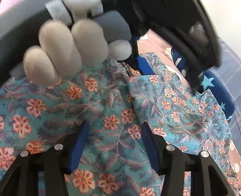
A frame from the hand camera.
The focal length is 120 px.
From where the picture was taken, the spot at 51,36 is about 4.6 centimeters away.
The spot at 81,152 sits 8.3 centimeters from the camera.
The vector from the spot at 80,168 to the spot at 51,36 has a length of 9.3 centimeters.
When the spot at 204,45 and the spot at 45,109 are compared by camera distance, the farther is the spot at 45,109.
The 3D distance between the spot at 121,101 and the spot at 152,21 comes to 9.6 centimeters.
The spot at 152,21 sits 7.2 centimeters from the camera.
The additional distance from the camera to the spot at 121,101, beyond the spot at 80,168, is 6.3 centimeters.
